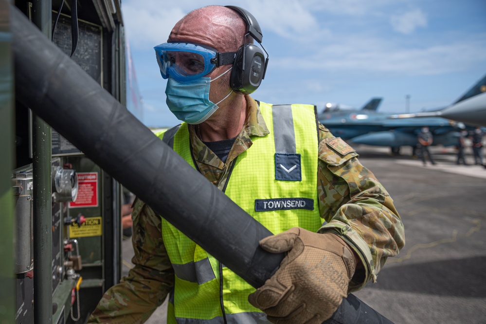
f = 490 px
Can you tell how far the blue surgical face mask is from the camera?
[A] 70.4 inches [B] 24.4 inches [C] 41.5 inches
[C] 41.5 inches
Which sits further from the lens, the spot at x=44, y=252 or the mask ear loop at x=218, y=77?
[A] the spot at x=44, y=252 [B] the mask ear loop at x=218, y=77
[B] the mask ear loop at x=218, y=77
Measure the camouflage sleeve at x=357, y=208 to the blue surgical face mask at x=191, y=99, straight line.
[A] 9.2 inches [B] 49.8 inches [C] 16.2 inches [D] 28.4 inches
[C] 16.2 inches
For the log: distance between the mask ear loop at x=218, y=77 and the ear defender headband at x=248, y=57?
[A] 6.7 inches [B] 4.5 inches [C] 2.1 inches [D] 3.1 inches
[D] 3.1 inches
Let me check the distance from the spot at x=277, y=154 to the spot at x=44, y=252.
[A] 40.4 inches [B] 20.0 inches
[B] 20.0 inches
